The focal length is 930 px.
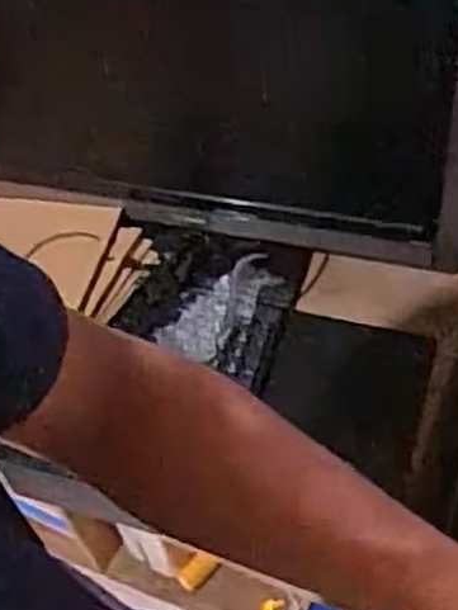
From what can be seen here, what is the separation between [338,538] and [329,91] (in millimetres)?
534

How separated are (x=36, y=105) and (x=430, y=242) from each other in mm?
423

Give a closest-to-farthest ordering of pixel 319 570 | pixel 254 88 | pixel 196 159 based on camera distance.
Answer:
pixel 319 570
pixel 254 88
pixel 196 159

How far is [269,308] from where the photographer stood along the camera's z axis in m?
0.990

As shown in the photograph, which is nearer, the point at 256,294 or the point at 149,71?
the point at 149,71

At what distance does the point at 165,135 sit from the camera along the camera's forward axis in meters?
0.934

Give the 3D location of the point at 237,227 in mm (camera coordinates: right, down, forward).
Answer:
(10, -84, 1003)

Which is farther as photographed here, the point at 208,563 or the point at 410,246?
the point at 208,563

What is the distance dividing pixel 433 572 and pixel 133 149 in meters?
0.655

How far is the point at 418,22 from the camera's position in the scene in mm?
760

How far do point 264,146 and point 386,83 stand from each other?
14.4cm

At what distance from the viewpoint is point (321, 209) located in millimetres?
957

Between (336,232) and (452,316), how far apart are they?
6.39 inches

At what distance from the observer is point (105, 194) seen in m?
1.009

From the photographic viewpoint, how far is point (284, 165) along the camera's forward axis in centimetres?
92.4

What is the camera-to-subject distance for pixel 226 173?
3.121 feet

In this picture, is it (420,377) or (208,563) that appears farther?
(208,563)

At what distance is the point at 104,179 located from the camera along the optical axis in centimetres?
99.5

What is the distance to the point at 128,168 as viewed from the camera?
0.977 meters

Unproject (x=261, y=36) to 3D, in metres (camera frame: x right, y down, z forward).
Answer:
(0.029, -0.234, 0.808)

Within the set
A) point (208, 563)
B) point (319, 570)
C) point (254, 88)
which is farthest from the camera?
point (208, 563)

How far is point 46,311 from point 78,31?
21.14 inches

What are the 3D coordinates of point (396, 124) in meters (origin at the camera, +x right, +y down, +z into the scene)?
(0.157, -0.169, 0.861)
